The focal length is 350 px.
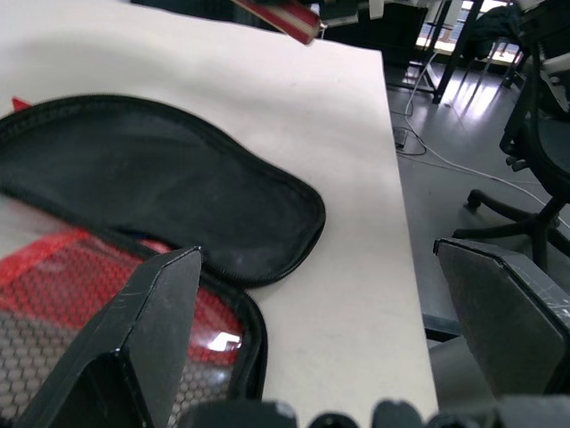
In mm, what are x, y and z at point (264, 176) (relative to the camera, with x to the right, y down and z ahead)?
(-17, -31, 281)

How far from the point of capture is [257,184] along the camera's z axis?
0.900 feet

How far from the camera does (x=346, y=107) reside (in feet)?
1.311

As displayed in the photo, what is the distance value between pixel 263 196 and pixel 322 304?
3.85 inches

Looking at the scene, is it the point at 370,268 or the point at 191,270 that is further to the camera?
the point at 370,268

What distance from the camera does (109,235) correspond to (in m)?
0.197

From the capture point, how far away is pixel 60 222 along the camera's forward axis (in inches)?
8.23

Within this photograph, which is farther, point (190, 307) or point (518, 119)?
point (518, 119)

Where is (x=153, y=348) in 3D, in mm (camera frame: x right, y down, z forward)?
(-26, 26, 67)

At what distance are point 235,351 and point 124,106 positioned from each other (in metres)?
0.256

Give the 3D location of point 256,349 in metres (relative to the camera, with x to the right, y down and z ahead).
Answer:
(-0.014, 0.065, 0.168)

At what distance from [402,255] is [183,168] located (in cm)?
17.8

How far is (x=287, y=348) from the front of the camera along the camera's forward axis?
0.592ft

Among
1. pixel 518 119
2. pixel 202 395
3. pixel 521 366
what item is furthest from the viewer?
pixel 518 119

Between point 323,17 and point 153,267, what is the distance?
26.3cm

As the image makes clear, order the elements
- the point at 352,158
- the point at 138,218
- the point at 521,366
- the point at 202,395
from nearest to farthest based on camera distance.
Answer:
the point at 521,366 < the point at 202,395 < the point at 138,218 < the point at 352,158

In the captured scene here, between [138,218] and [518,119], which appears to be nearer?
[138,218]

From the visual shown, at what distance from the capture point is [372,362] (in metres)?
0.182

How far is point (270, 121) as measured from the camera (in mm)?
351

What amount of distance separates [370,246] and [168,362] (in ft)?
0.622

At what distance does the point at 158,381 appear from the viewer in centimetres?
6.8

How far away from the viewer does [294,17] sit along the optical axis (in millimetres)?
270

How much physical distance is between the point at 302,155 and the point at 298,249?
117 mm
